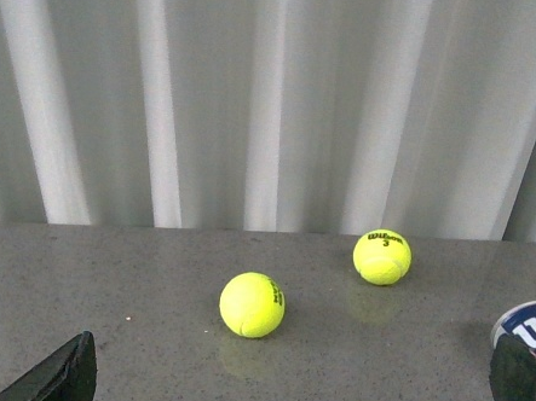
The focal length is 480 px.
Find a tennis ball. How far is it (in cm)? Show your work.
Pixel: (252, 304)
Opposite edges: (228, 282), (275, 328)
Size in the image = sqrt((275 - 228)**2 + (328 - 282)**2) = 66 px
Real size ~ 6.6 cm
Distance from the camera = focal length * real size / size in the image = 480 * 6.6 / 66 = 48.0 cm
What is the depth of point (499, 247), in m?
0.711
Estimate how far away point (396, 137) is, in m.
0.627
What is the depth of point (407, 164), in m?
0.656
